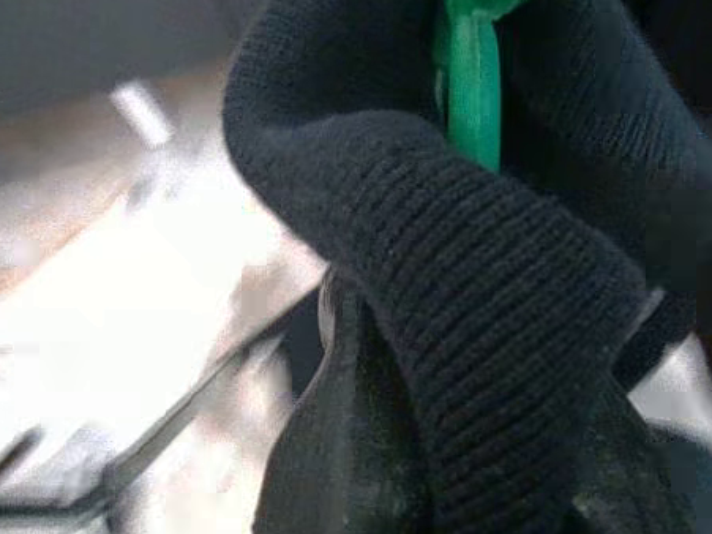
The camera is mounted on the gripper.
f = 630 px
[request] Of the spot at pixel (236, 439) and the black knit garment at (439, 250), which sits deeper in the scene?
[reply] I'd go with the spot at pixel (236, 439).
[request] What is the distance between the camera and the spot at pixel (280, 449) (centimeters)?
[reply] The camera is 6.6 cm from the spot at pixel (280, 449).
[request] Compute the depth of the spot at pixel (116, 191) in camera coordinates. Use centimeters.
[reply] 105.6 cm.
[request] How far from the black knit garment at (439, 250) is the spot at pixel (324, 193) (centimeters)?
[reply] Looks like 1.5 cm.
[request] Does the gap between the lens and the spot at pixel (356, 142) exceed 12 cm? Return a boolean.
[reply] false
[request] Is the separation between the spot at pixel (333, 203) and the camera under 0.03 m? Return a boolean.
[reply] false
